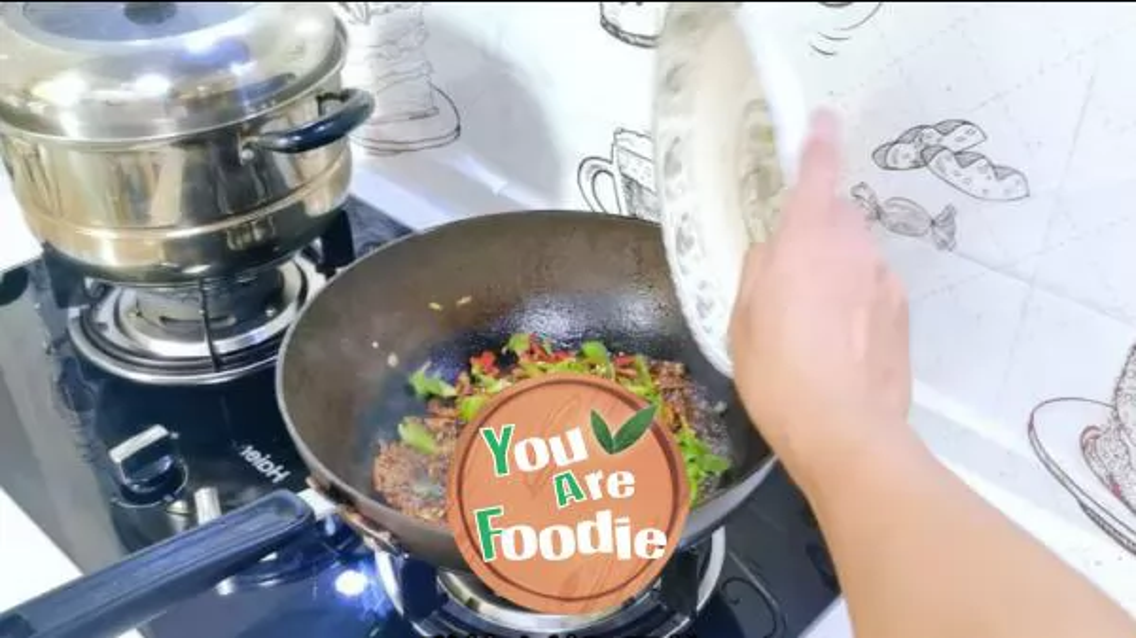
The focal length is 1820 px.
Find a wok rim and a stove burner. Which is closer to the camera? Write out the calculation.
Wok rim: pixel (440, 527), depth ≈ 105.7 cm
Stove burner: pixel (186, 330), depth ≈ 139.7 cm
Compare the depths: 105.7 < 139.7
Closer: wok rim
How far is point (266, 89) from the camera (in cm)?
125.6
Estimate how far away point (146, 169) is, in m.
1.24
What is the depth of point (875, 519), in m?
0.92
